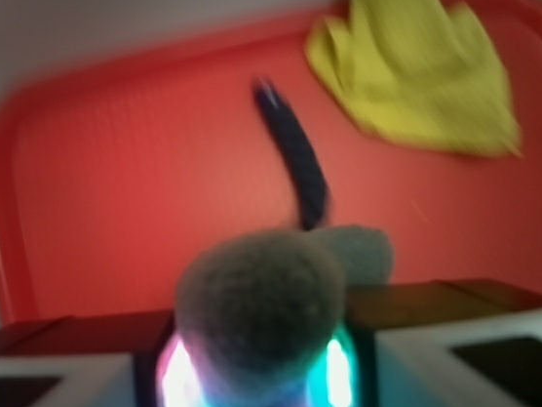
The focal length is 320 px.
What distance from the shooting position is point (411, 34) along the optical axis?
6.73 inches

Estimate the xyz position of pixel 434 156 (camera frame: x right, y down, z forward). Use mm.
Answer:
(99, -28, 196)

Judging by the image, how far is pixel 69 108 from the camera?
194 mm

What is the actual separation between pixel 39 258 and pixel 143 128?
10.4cm

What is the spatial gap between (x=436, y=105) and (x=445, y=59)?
0.025 meters

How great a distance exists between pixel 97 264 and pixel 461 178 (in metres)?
0.227

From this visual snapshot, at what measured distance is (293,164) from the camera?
183mm

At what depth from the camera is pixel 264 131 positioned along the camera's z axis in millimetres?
196

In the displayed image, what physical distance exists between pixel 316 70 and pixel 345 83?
0.066 feet

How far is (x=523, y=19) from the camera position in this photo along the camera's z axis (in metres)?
0.207

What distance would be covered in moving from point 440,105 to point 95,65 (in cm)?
20.1

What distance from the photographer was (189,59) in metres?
0.190

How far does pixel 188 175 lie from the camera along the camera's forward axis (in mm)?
193

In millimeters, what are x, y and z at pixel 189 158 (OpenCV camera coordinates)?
(-49, -27, 194)

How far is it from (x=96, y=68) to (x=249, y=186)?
0.115 metres

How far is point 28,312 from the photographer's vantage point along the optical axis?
0.179 m

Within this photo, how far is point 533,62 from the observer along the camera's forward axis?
8.05 inches

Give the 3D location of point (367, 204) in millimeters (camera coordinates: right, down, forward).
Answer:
(58, 0, 193)
